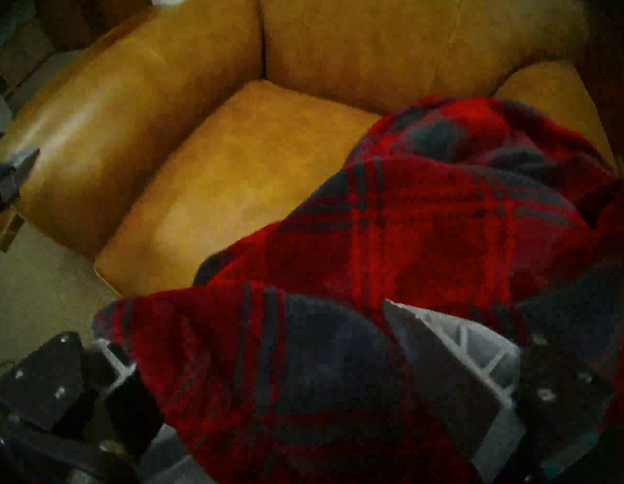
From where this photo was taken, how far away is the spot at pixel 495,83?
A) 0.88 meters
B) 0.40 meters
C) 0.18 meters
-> B) 0.40 meters
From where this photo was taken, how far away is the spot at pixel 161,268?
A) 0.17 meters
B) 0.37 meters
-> B) 0.37 meters
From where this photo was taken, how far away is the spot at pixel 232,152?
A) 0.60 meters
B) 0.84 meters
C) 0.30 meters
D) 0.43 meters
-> D) 0.43 meters
